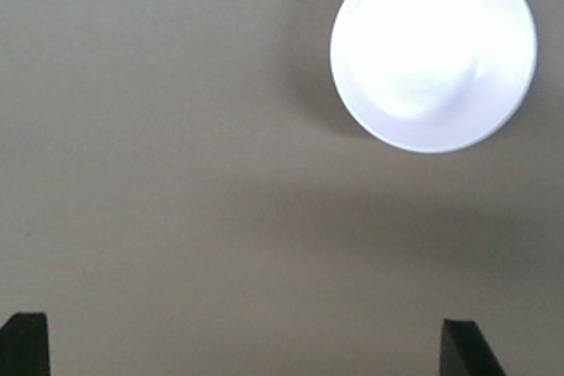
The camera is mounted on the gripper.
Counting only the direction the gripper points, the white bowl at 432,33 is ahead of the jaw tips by 26.9 cm.
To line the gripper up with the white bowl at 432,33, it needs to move 10.2 cm right.
